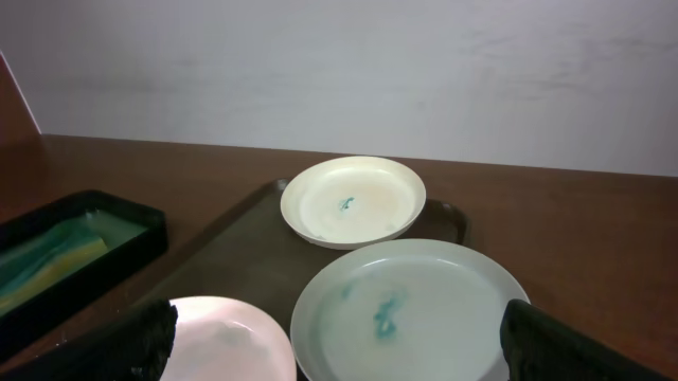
Relative to the jaws, the side-to-side position of the mint plate at 411,309 is 68 mm to the right.
The side of the gripper that the tray at 212,260 is on is the left.
Measured along the approach axis, the fingertips are short of the mint plate at 411,309 by 167 mm.
